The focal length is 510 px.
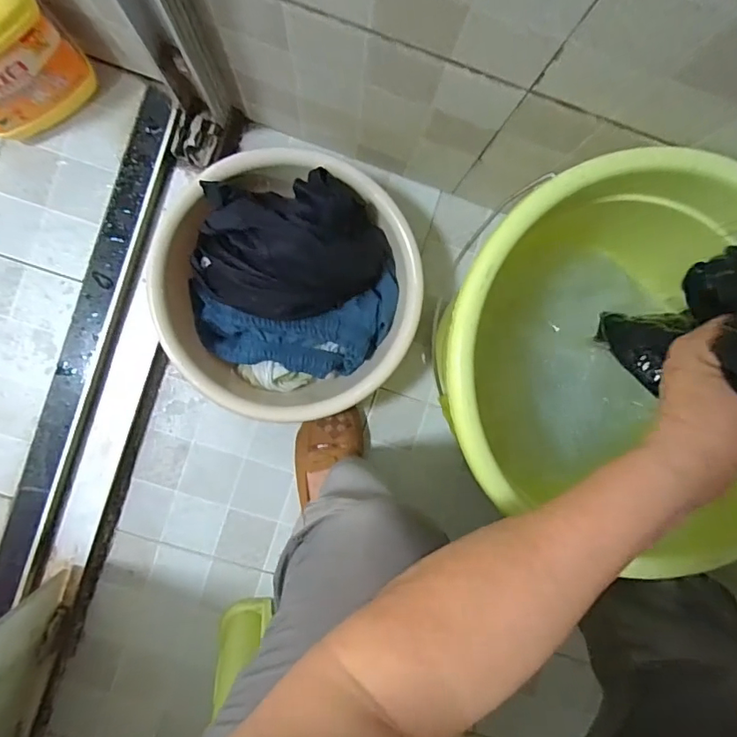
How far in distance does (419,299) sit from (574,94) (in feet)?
0.86

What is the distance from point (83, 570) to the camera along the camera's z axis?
0.69 m

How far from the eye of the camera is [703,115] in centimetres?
41.6

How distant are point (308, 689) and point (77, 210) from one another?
0.68m

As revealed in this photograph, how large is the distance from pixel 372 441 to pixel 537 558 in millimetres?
488

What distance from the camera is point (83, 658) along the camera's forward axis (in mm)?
711

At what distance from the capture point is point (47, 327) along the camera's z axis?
67.8cm

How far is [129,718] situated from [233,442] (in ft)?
1.36

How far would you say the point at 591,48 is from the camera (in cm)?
38.2

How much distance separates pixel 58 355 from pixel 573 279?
66.1cm

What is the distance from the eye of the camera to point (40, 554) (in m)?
0.67

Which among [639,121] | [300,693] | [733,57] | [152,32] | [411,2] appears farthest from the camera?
[152,32]

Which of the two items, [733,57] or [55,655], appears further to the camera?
[55,655]

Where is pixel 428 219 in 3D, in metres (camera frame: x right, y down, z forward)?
(0.086, -0.214, 0.736)

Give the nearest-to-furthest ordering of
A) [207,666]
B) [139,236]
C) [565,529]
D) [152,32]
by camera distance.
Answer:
[565,529], [152,32], [139,236], [207,666]

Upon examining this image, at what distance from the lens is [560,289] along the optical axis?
593mm

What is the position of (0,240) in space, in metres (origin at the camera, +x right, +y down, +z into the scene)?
(-0.483, -0.168, 0.671)

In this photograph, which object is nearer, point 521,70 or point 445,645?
point 445,645

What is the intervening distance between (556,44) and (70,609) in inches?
33.00

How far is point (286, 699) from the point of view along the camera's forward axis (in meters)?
0.23

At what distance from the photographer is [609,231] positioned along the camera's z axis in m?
0.55

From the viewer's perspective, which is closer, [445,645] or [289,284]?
[445,645]

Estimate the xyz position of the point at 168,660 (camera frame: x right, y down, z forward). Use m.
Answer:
(-0.285, 0.417, 0.729)
